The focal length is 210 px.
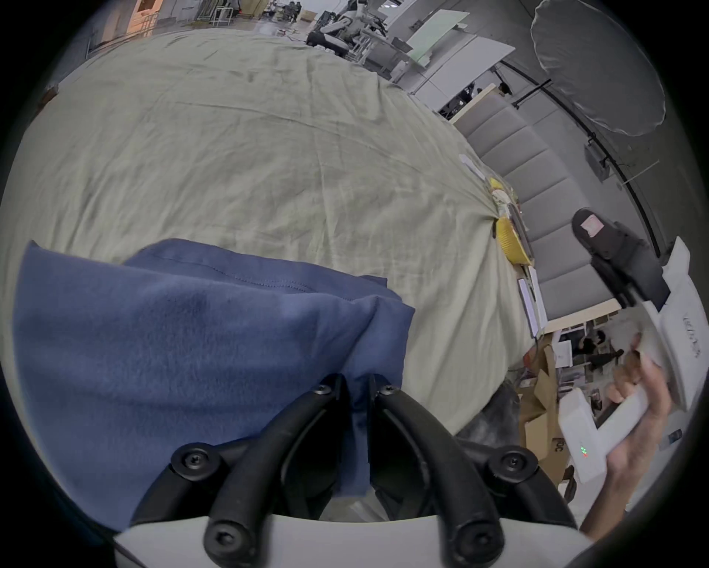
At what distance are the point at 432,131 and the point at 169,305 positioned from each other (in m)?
0.729

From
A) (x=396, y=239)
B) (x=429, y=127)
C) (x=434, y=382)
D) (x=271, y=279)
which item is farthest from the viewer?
(x=429, y=127)

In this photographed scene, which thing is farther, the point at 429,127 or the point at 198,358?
the point at 429,127

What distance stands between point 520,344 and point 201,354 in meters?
0.508

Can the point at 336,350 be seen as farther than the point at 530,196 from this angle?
No

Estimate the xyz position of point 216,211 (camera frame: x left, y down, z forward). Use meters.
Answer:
(0.097, -0.052, 0.122)

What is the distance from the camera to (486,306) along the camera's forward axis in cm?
28.7

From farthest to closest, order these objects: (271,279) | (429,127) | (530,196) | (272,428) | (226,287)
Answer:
(530,196), (429,127), (271,279), (226,287), (272,428)

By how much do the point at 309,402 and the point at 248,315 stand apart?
5.2 centimetres

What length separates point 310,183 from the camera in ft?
0.580

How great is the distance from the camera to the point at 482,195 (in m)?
0.517

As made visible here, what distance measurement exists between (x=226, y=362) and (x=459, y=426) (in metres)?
0.232

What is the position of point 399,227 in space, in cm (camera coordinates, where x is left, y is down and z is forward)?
(-4.9, -6.3, 22.5)

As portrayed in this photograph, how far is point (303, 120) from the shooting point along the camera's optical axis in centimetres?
20.7

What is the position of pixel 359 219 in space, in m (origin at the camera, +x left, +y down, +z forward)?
(-0.004, -0.063, 0.194)

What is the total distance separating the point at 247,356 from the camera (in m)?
0.092

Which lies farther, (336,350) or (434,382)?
(434,382)

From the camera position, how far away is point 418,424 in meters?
0.062

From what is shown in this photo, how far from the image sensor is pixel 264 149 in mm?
162

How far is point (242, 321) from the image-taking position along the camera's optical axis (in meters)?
0.095

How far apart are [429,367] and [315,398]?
0.439ft

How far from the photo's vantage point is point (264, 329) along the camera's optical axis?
0.322 ft

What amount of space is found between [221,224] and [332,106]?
0.939 feet
